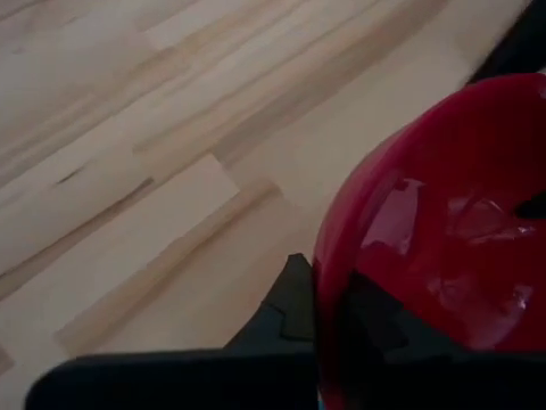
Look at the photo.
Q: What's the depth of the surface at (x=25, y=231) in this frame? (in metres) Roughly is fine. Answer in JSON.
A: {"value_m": 0.29}
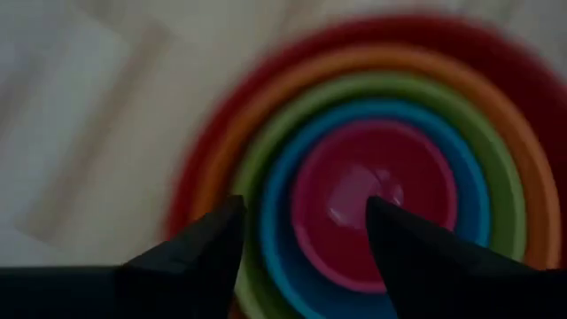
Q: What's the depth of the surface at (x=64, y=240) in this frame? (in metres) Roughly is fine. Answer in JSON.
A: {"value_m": 0.23}
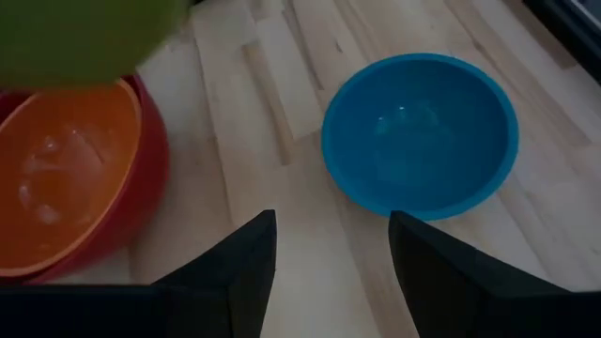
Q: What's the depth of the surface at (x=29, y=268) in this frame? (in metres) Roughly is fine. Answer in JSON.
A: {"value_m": 0.26}
